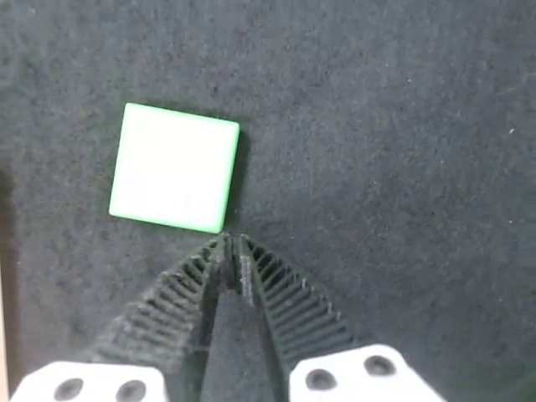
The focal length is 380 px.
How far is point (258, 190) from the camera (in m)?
0.13
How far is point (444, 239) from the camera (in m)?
0.13
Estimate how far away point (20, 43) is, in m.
0.13
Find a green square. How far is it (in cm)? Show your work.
Position in the image: (174, 167)
Opposite edges: (116, 158), (231, 178)
Apparent size = √((231 - 116)² + (178 - 158)²) = 117 px
Actual size ≈ 3.6 cm
Depth = focal length × actual size / apparent size = 380 × 3.6 / 117 = 11.7 cm
